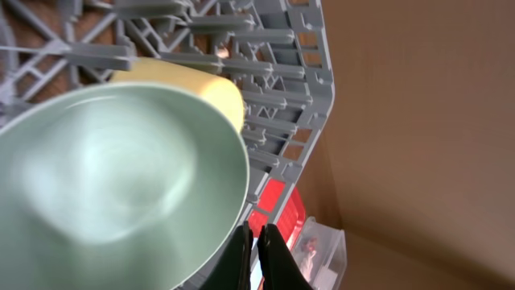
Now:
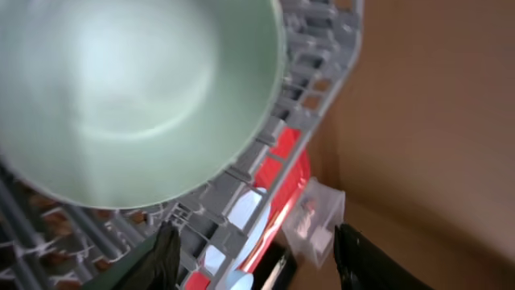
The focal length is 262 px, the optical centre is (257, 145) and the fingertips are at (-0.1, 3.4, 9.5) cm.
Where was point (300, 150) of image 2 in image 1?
[286, 201]
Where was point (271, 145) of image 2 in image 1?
[254, 203]
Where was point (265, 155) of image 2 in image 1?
[250, 211]
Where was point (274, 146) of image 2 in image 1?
[258, 202]
